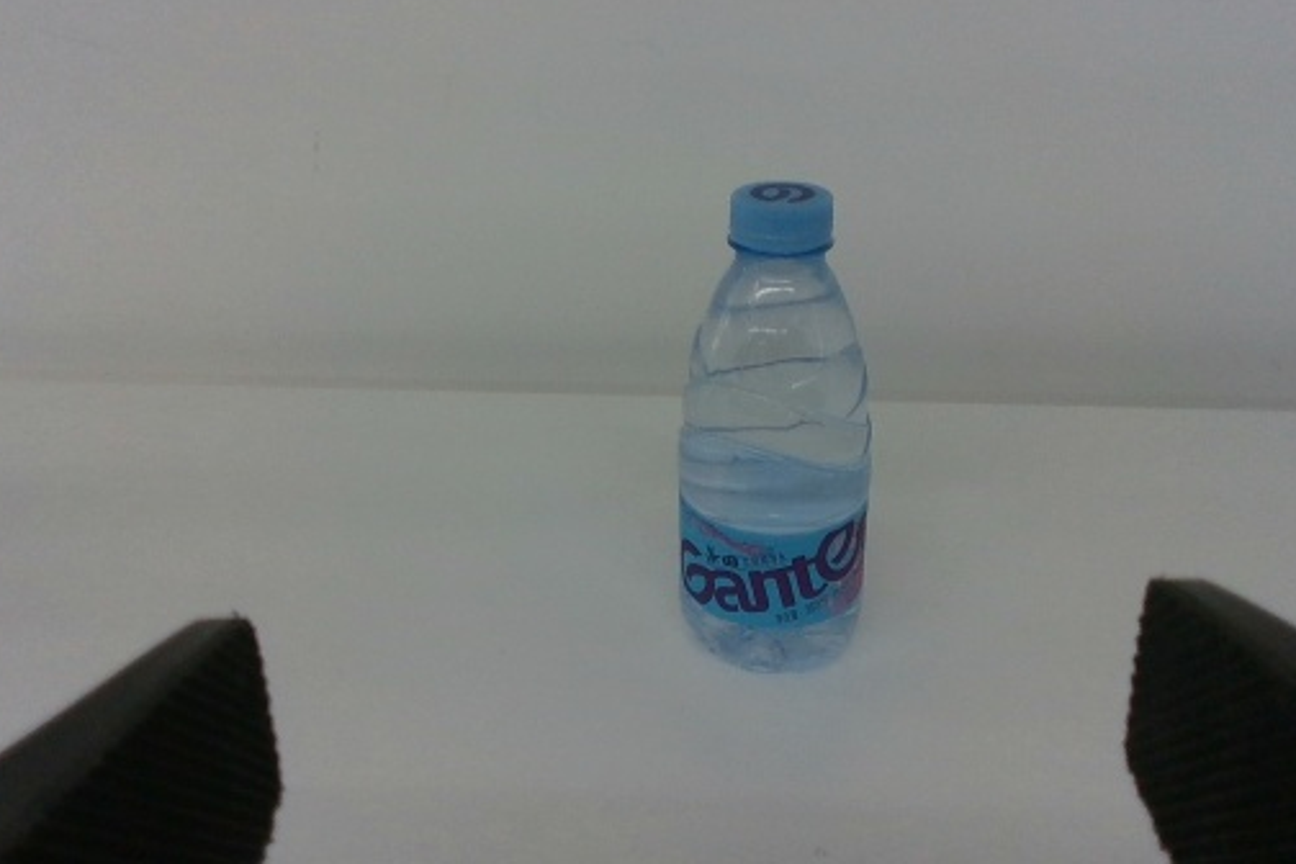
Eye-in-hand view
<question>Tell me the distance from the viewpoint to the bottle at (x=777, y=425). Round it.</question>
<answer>Looks like 35 centimetres.</answer>
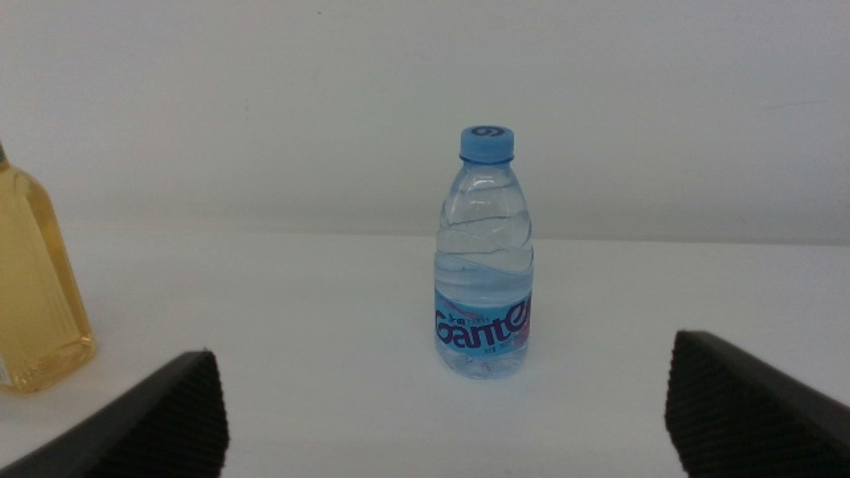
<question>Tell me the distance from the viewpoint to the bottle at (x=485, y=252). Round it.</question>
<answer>Looks like 35 centimetres.</answer>
